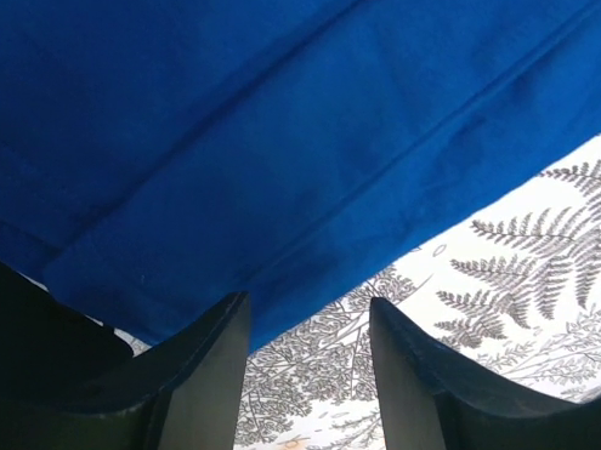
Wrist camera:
Measured from the camera, the surface at (216, 438) is 10.3cm away.
Measured from the camera, the surface at (370, 235) is 16.4cm away.
Measured from the camera, the surface at (488, 408) is 6.2cm away.
Measured from the camera, the surface at (319, 51) is 12.3cm away.
Measured from the camera, the surface at (544, 278) is 21.6cm away.
Measured from the camera, the surface at (38, 300) is 13.3cm away.
The z-distance from the camera to the surface at (572, 240) is 20.4cm.
Taking depth into account, the surface at (319, 51) and the surface at (38, 300) are 10.2cm apart.
